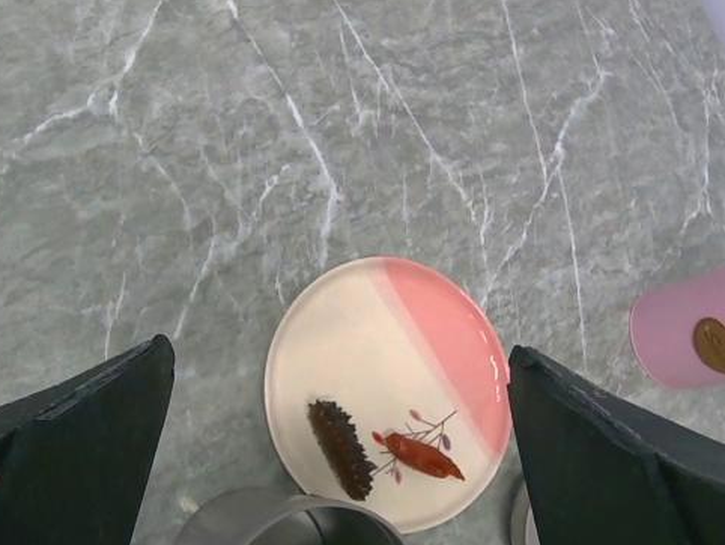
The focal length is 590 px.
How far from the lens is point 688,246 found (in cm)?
65.0

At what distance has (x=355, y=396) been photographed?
1.454 ft

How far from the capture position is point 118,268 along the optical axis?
16.21 inches

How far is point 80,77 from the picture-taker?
441 millimetres

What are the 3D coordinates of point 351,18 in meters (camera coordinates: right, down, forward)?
(-0.011, -0.238, 0.558)

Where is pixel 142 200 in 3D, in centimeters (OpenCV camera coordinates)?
(-16.2, -5.2, 43.2)

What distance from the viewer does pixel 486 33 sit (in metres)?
0.622

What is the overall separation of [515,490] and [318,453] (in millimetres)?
177

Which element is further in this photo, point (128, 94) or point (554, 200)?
point (554, 200)

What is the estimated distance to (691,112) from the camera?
2.371 feet

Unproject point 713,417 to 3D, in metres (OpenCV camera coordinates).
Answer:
(0.357, 0.148, 0.590)

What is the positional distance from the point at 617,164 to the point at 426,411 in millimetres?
369

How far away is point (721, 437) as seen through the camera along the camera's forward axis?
0.586m

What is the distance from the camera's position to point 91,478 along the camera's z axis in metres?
0.105

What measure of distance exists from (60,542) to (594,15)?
773 millimetres

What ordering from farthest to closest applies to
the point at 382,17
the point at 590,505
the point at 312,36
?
the point at 382,17
the point at 312,36
the point at 590,505

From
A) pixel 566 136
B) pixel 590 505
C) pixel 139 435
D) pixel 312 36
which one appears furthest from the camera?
pixel 566 136

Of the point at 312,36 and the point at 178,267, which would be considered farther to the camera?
the point at 312,36

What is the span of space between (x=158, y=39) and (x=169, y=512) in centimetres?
35.9

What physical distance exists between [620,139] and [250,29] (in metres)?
0.415

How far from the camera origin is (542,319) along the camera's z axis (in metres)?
0.542

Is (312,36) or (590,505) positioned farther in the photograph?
(312,36)

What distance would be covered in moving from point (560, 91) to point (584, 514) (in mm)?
619
